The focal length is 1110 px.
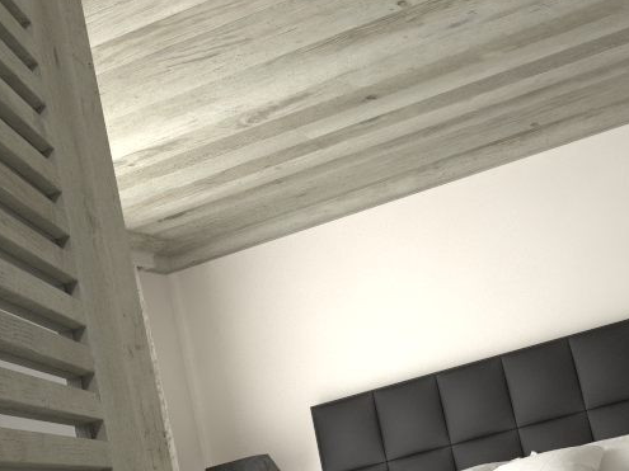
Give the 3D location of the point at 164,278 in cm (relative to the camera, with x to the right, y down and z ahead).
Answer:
(-94, 28, 720)

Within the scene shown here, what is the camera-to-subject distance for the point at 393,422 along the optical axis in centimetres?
631

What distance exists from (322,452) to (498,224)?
5.52ft

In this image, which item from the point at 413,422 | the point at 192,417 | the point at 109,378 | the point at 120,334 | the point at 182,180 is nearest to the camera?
the point at 109,378

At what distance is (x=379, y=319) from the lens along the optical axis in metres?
6.57

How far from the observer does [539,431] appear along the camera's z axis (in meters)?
5.94

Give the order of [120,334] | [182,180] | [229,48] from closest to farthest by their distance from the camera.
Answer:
[120,334] → [229,48] → [182,180]

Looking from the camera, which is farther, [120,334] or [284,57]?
[284,57]

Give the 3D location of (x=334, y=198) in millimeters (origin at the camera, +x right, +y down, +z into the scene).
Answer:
(128, -220, 6671)

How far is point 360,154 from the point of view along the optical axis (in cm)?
594

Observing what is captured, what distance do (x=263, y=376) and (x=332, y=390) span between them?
1.53ft

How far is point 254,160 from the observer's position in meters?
5.68

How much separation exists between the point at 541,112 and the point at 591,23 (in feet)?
3.68

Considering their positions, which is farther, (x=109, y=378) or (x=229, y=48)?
(x=229, y=48)

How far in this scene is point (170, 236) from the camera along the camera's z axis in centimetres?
674

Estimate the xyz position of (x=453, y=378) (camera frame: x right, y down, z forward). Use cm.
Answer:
(78, 81, 621)

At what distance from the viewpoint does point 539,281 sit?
6185 mm

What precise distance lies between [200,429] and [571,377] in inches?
94.2

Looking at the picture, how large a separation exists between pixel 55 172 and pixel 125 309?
1.04 ft

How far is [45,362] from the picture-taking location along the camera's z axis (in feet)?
4.61

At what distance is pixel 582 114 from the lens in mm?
6076

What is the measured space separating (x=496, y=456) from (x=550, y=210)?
4.66ft

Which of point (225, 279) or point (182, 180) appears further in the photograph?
point (225, 279)
